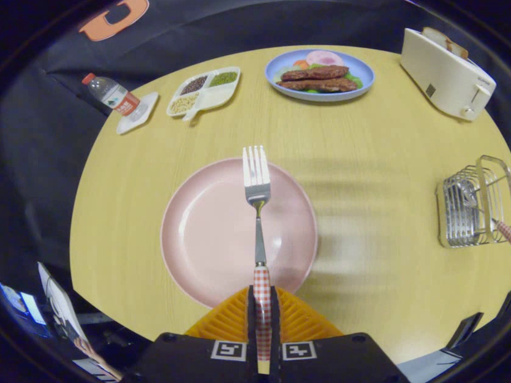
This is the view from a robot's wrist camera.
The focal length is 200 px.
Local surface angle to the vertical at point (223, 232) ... 88 deg
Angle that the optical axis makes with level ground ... 67 deg
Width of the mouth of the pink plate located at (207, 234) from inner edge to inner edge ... 190mm
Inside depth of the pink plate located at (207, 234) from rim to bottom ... 22mm
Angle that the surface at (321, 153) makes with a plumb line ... 90 deg
